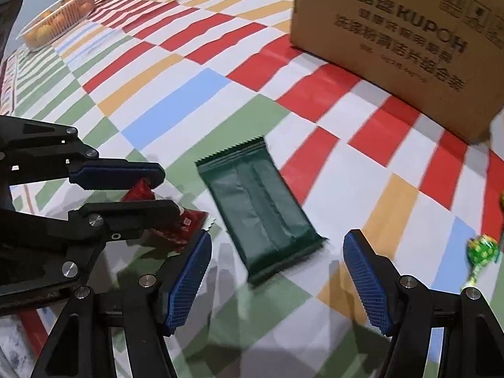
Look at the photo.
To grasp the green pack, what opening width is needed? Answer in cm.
4.5
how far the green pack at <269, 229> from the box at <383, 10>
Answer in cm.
19.6
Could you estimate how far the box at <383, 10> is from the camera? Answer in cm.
16.1
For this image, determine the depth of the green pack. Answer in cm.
14.1
